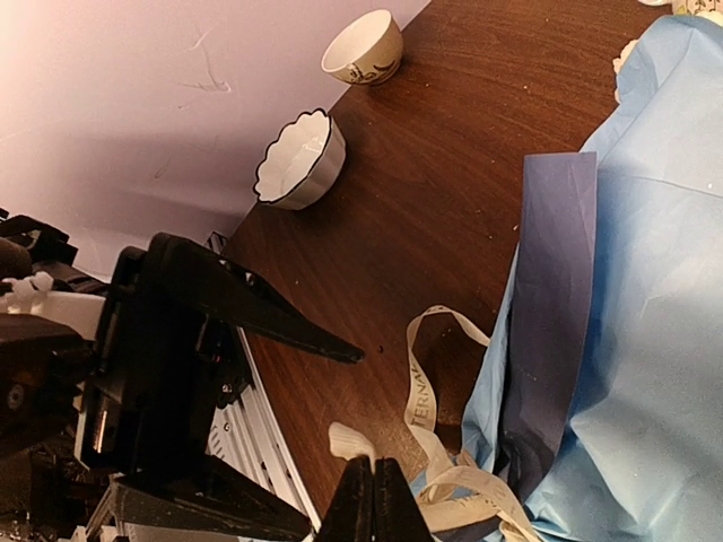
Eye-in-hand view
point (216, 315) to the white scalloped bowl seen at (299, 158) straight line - 39.9 centimetres
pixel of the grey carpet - not in view
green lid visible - N
